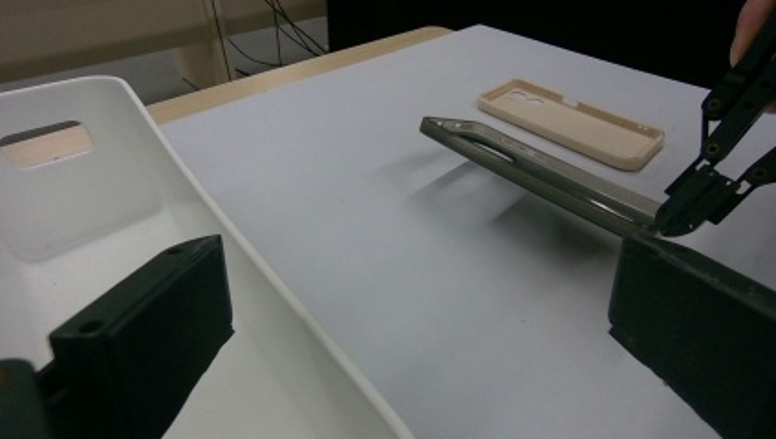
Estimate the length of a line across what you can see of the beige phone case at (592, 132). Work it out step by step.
True size ≈ 17.2 cm
Edges: (484, 93), (655, 155)
Size in pixels = sqrt((655 - 484)^2 + (155 - 93)^2) = 182 px
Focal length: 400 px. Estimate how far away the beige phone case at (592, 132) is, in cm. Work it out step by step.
Depth = focal length * true size / size in pixels = 400 * 17.2 / 182 = 37.8 cm
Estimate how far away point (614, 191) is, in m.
0.259
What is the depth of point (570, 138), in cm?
36.2
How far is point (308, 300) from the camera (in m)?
0.233
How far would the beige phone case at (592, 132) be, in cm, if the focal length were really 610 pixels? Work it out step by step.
Depth = focal length * true size / size in pixels = 610 * 17.2 / 182 = 57.6 cm
